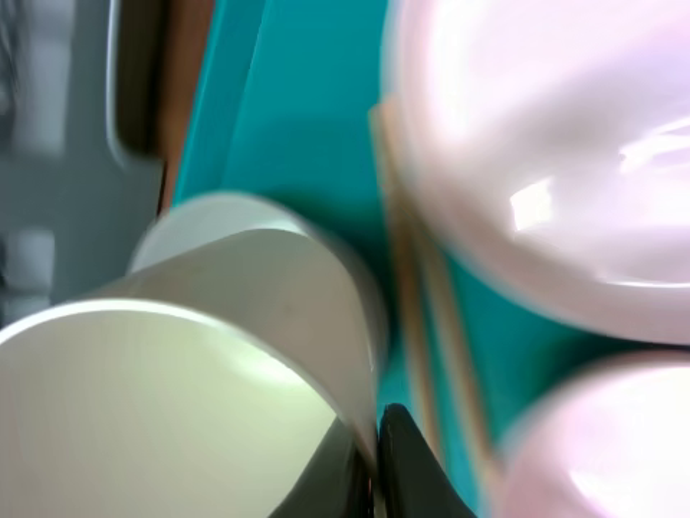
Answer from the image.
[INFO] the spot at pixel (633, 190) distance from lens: 157 mm
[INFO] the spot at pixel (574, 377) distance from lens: 179 mm
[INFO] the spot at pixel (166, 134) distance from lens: 252 mm
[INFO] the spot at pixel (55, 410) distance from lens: 97 mm
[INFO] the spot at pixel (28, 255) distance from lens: 214 mm
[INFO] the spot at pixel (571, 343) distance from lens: 178 mm
